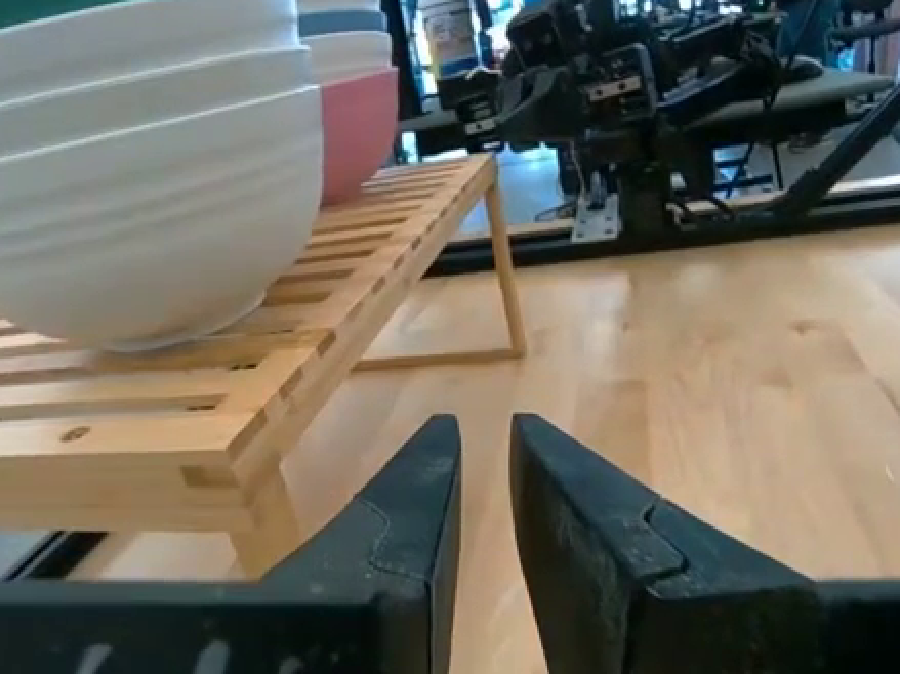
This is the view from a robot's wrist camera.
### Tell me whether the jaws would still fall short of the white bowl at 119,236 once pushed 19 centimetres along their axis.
No

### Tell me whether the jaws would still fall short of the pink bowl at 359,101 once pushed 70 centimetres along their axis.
No

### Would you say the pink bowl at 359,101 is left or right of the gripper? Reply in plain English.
Should be left.

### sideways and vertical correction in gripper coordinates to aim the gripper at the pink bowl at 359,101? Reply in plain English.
Aligning the claw with the pink bowl at 359,101 in the gripper's frame takes 5.5 centimetres to the left and 5.2 centimetres up.

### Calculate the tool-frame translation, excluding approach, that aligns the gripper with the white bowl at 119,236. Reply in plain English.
Needs 9.8 centimetres to the left and 1.8 centimetres up to point at the white bowl at 119,236.

